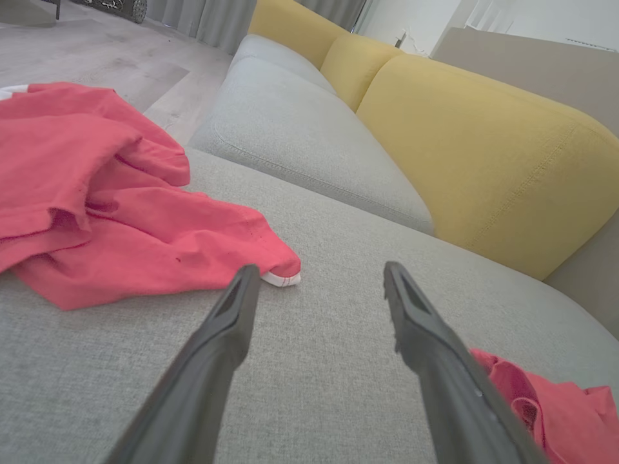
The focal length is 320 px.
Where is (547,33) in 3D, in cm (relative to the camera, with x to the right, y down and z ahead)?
(106.8, -89.8, 136.8)

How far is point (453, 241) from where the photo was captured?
2.445 feet

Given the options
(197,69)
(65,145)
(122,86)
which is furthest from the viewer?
(197,69)

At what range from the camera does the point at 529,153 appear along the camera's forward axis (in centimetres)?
63.1

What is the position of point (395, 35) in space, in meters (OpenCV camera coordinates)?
(0.616, -1.405, 2.266)

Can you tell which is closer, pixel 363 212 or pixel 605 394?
pixel 605 394

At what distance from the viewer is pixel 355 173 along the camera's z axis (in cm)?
68.1

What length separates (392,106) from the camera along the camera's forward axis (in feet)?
4.093

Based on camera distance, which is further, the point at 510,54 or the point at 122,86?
the point at 122,86

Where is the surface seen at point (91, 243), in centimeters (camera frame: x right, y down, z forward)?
(-12.4, 0.6, 18.0)

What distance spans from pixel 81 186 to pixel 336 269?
0.205 meters

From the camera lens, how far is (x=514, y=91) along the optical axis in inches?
30.72

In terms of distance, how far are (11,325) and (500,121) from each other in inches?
34.42

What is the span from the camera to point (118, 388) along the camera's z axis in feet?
0.495

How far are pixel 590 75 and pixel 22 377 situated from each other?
1299 mm

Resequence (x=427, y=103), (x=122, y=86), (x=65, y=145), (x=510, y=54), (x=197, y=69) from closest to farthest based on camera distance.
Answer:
(x=65, y=145)
(x=427, y=103)
(x=510, y=54)
(x=122, y=86)
(x=197, y=69)

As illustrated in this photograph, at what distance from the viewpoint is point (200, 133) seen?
615 millimetres

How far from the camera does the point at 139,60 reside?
1862 millimetres

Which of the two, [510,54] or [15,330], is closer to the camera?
[15,330]

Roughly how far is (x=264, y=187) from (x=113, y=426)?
0.963ft

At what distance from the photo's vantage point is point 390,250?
381mm

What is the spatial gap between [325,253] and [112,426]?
0.216m

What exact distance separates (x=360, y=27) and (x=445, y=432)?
367.6cm
